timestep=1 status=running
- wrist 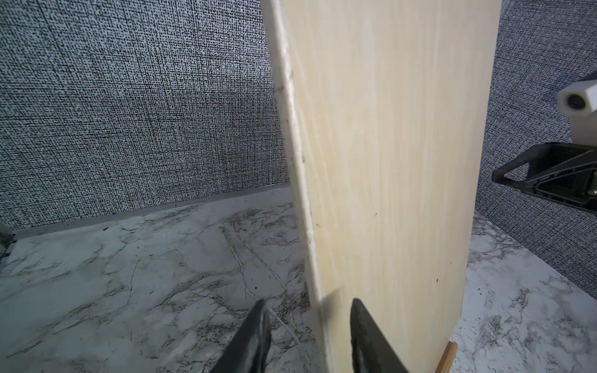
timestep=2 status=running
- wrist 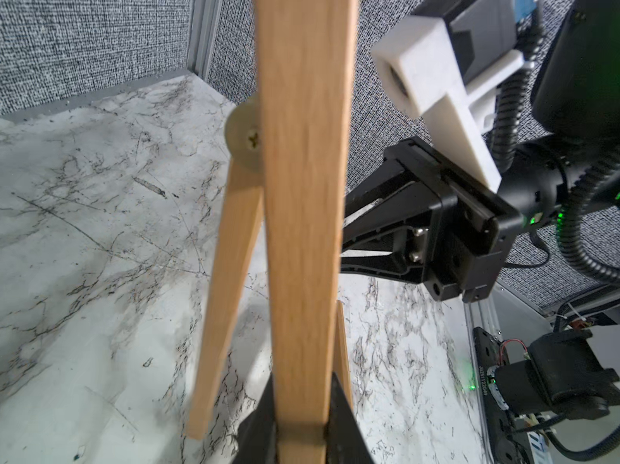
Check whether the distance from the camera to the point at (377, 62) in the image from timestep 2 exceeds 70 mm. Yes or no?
yes
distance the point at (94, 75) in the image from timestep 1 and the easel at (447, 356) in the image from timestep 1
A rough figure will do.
675 mm
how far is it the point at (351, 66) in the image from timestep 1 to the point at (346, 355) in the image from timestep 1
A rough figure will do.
137 mm
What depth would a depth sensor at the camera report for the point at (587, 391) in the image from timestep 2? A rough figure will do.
324 mm
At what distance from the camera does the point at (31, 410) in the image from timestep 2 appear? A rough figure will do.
168 mm
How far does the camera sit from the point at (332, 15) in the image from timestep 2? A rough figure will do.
37 mm
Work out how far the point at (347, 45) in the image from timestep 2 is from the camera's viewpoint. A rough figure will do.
38 mm
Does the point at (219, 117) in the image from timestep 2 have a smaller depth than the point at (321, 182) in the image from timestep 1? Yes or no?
no
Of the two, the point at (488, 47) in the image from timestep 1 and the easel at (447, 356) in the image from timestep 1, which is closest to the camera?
the point at (488, 47) in the image from timestep 1
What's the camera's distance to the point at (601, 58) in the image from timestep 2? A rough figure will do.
123 mm
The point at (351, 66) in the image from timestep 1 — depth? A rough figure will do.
85 mm
